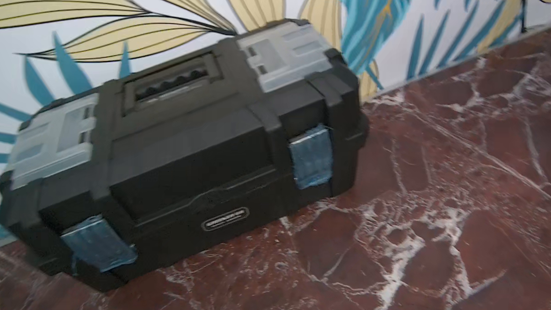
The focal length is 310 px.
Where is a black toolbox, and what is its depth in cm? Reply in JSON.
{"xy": [166, 161], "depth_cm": 31.0}
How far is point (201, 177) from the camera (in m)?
0.334
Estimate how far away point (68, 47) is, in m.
0.404
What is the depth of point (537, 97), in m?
0.498
